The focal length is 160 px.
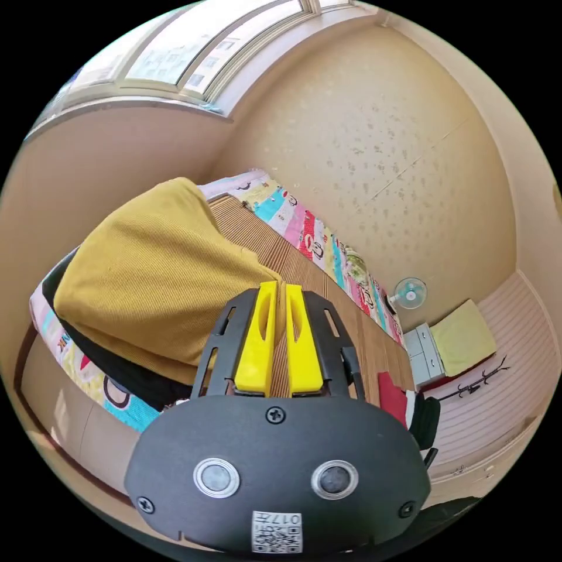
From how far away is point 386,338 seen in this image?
1.339 metres

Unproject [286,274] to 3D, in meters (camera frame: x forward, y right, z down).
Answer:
(0.861, 0.012, -0.063)

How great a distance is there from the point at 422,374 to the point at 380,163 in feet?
9.511

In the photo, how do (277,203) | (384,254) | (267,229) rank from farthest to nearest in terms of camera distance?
(384,254) → (277,203) → (267,229)

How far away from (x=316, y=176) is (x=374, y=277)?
1451 millimetres

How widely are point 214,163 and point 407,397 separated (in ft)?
9.443

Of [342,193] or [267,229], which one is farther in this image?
[342,193]

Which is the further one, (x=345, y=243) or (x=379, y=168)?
(x=345, y=243)

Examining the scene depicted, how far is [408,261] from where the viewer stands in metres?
1.748

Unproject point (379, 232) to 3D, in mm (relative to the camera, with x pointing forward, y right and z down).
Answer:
(1653, 1085, -620)

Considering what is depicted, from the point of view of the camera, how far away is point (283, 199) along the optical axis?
4.811ft

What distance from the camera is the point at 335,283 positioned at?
1.201 metres

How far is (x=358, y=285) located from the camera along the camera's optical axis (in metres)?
1.550

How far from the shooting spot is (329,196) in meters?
1.591

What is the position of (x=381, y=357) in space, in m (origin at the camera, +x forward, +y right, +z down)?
(1.087, 0.754, 0.545)

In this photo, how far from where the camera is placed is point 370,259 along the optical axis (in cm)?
189.7

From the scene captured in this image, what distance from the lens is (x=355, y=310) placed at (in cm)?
120.3

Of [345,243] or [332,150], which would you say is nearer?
[332,150]

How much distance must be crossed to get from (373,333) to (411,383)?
2.598ft

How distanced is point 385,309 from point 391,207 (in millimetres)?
1169

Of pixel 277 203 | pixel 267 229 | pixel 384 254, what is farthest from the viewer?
pixel 384 254

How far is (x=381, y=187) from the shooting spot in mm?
1335

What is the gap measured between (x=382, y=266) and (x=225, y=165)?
234.0cm
